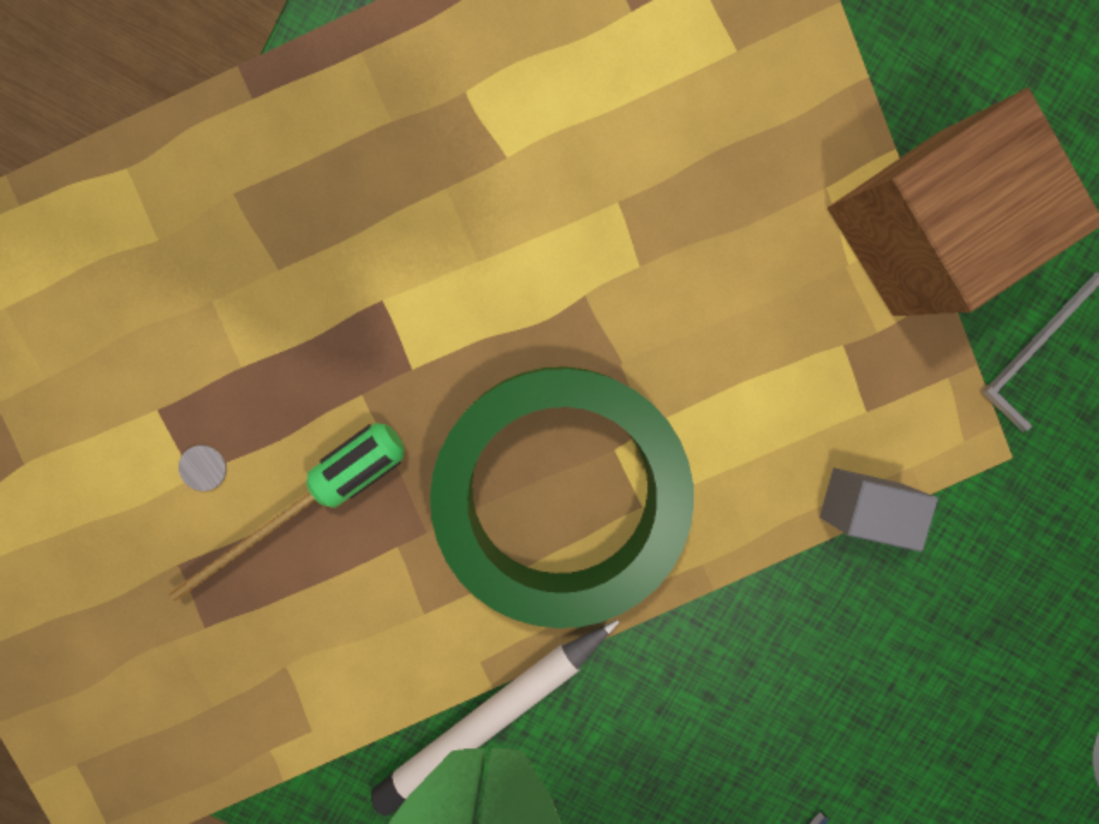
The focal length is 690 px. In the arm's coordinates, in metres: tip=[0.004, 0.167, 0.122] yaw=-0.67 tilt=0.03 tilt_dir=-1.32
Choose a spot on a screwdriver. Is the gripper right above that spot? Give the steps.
Screwdriver: pixel (325, 486)
Going straight down, the gripper lands at: (513, 511)
Error right in the picture ≈ -0.075 m
Error up in the picture ≈ 0.016 m
Picture right, in the arm's axes = (cos(yaw), sin(yaw)) = (cos(-0.67), sin(-0.67)) = (0.784, -0.621)
Picture up, in the arm's axes = (-sin(yaw), cos(yaw)) = (0.621, 0.784)
Move = error right × picture right + error up × picture up = -0.075 × (0.784, -0.621) + 0.016 × (0.621, 0.784) = (-0.049, 0.059) m
Goal = tip + move = (0.004, 0.167) + (-0.049, 0.059) = (-0.045, 0.226) m
Distance to move = √((-0.049)² + 0.059²) = 0.077 m
Lined up (within 0.02 m)? 0.077 ≥ 0.02, so no
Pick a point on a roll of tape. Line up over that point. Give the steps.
Roll of tape: pixel (598, 581)
Going straight down, the gripper lands at: (513, 511)
Error right in the picture ≈ 0.035 m
Error up in the picture ≈ -0.025 m
Picture right, in the arm's axes = (cos(yaw), sin(yaw)) = (cos(-0.67), sin(-0.67)) = (0.784, -0.621)
Picture up, in the arm's axes = (-sin(yaw), cos(yaw)) = (0.621, 0.784)
Move = error right × picture right + error up × picture up = 0.035 × (0.784, -0.621) + (-0.025) × (0.621, 0.784) = (0.012, -0.041) m
Goal = tip + move = (0.004, 0.167) + (0.012, -0.041) = (0.016, 0.126) m
Distance to move = √(0.012² + (-0.041)²) = 0.043 m
Already lined up (within 0.02 m)? 0.043 ≥ 0.02, so no
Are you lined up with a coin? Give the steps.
Coin: pixel (203, 467)
Going straight down, the gripper lands at: (513, 511)
Error right in the picture ≈ -0.132 m
Error up in the picture ≈ 0.020 m
Picture right, in the arm's axes = (cos(yaw), sin(yaw)) = (cos(-0.67), sin(-0.67)) = (0.784, -0.621)
Picture up, in the arm's axes = (-sin(yaw), cos(yaw)) = (0.621, 0.784)
Move = error right × picture right + error up × picture up = -0.132 × (0.784, -0.621) + 0.020 × (0.621, 0.784) = (-0.091, 0.098) m
Goal = tip + move = (0.004, 0.167) + (-0.091, 0.098) = (-0.087, 0.265) m
Distance to move = √((-0.091)² + 0.098²) = 0.134 m
Lined up (within 0.02 m)? 0.134 ≥ 0.02, so no
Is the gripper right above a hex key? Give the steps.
Hex key: pixel (1029, 351)
Going straight down, the gripper lands at: (513, 511)
Error right in the picture ≈ 0.220 m
Error up in the picture ≈ 0.070 m
Picture right, in the arm's axes = (cos(yaw), sin(yaw)) = (cos(-0.67), sin(-0.67)) = (0.784, -0.621)
Picture up, in the arm's axes = (-sin(yaw), cos(yaw)) = (0.621, 0.784)
Move = error right × picture right + error up × picture up = 0.220 × (0.784, -0.621) + 0.070 × (0.621, 0.784) = (0.216, -0.082) m
Goal = tip + move = (0.004, 0.167) + (0.216, -0.082) = (0.220, 0.085) m
Distance to move = √(0.216² + (-0.082)²) = 0.231 m
Lined up (within 0.02 m)? 0.231 ≥ 0.02, so no
